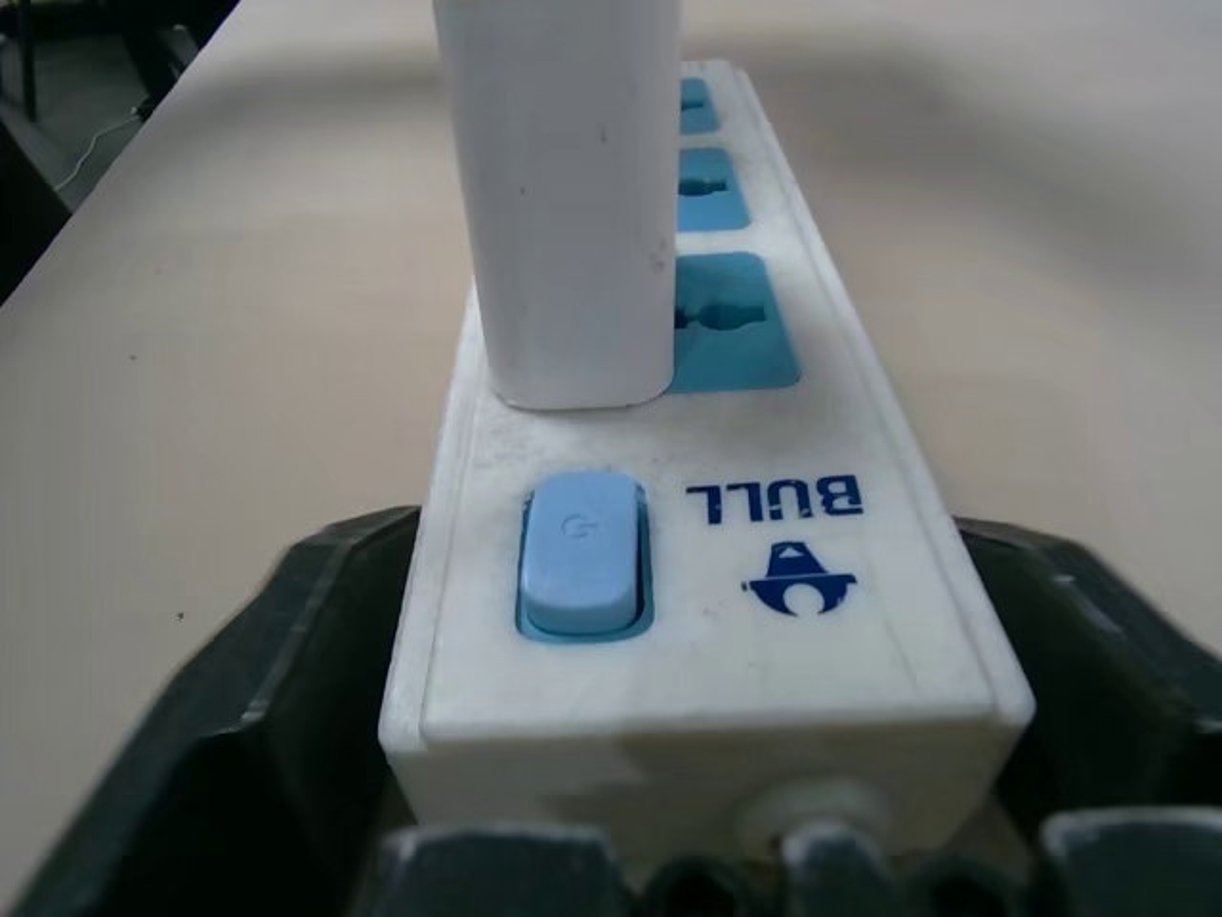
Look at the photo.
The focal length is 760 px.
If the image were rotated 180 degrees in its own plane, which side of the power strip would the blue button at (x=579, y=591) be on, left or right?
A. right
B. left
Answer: A
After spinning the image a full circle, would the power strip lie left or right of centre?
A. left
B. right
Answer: B
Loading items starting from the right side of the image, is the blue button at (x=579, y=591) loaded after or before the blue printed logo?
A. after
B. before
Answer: A
